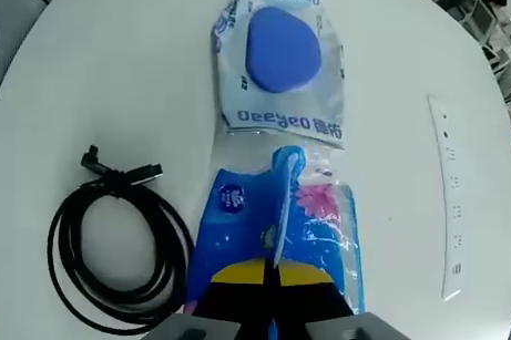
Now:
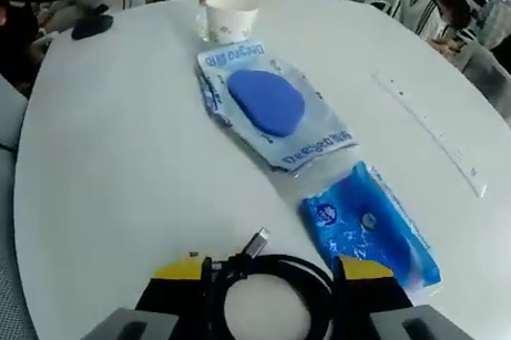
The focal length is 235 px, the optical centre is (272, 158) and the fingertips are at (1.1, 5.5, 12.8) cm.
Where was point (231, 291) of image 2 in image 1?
[98, 201]
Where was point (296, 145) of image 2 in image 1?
[265, 106]
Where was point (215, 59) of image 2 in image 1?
out of view
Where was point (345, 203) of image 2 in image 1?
[263, 201]
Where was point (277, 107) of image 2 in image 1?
[283, 61]
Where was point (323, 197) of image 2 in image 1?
[241, 178]
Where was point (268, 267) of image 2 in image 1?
[142, 203]
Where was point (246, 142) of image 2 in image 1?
[218, 75]
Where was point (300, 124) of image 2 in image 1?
[294, 90]
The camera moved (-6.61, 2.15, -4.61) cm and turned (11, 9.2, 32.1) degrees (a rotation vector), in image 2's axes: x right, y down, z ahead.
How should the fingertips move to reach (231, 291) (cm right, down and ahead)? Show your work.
Match in image 1: (98, 201)
Lens distortion: too large to triangulate
Depth ≈ 14.9 cm
Right of the camera ≈ -3.0 cm
Down from the camera ≈ 9.7 cm
Offset = (right, down, depth) - fingertips = (-3.0, 9.7, 14.9) - (1.1, 5.5, 12.8) = (-4.1, 4.2, 2.1) cm
Is that point where the fingertips would close? no
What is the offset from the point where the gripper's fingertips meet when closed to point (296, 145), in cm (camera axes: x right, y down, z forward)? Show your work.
Match in image 1: (265, 106)
Lens distortion: small
Without the rotation = (265, 106) rotated by (-11, -9.2, -32.1) degrees = (215, 171)
Shift in x = 215 - 296 = -81 px
Pixels from centre = 215 - 272 = -57 px
Depth = (focal length * move right - pixels from centre * move ahead) / shift = (235 * (-6.61) - (-57) * (-4.61)) / (-81) = (-1553.35 - 262.77) / (-81) = -1816.12 / (-81) = 22.4 cm
Right of the camera = (x - centre x) * depth / focal length = (296 - 272) * 22.4 / 235 = 2.3 cm
Down from the camera = (y - centre y) * depth / focal length = (145 - 158) * 22.4 / 235 = -1.2 cm
Offset = (right, down, depth) - fingertips = (2.3, -1.2, 22.4) - (1.1, 5.5, 12.8) = (1.2, -6.7, 9.6) cm
Is that point where the fingertips would close? no
